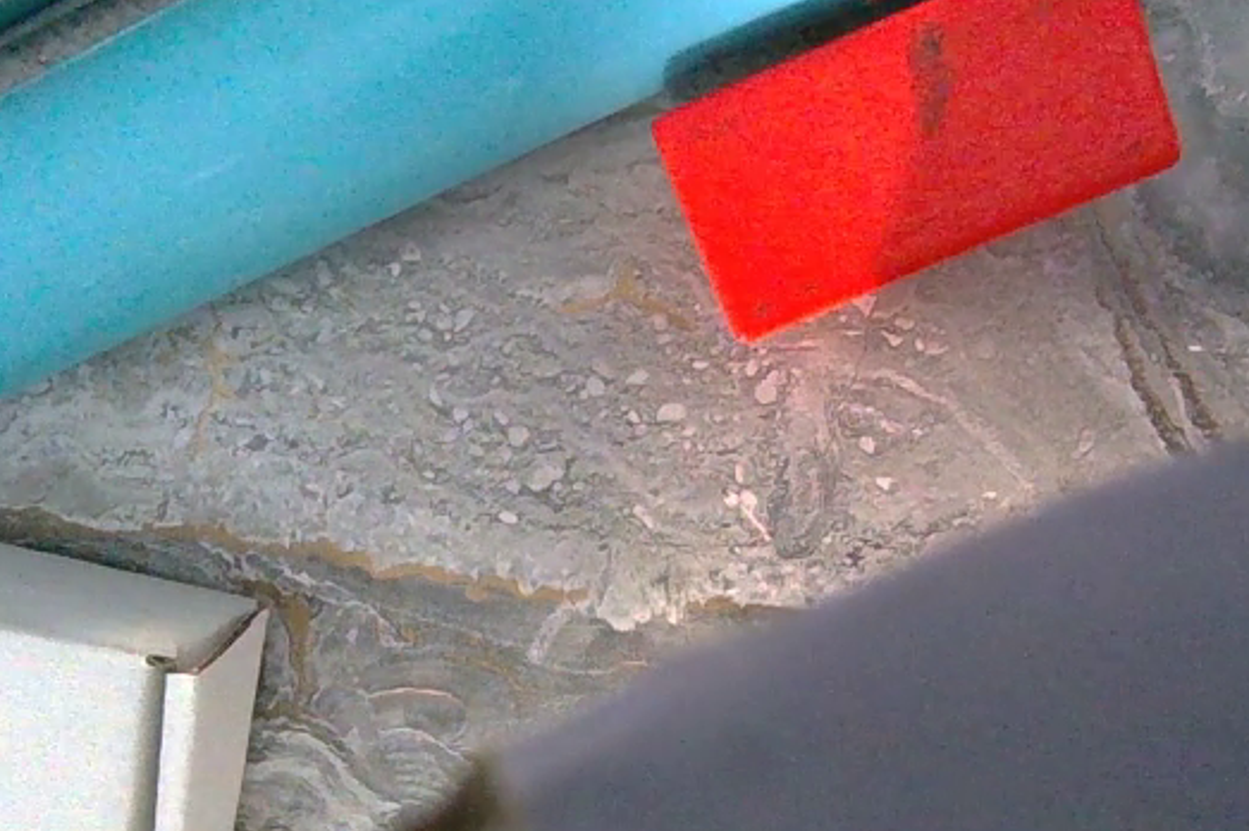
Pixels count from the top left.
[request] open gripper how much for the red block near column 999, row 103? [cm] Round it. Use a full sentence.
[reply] For the red block near column 999, row 103, the width is 3 cm.
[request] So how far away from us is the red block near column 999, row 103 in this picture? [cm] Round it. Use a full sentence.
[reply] The red block near column 999, row 103 lies at roughly 11 cm from the camera.
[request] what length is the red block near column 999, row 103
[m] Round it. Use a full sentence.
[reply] In real life, the red block near column 999, row 103 is about 0.06 m long.
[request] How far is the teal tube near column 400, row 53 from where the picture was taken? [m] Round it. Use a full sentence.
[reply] From the viewpoint of this photo, the teal tube near column 400, row 53 is 0.11 m away.
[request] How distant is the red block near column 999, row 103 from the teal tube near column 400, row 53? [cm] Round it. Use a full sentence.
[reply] The real-world distance between the teal tube near column 400, row 53 and the red block near column 999, row 103 is approximately 7 cm.
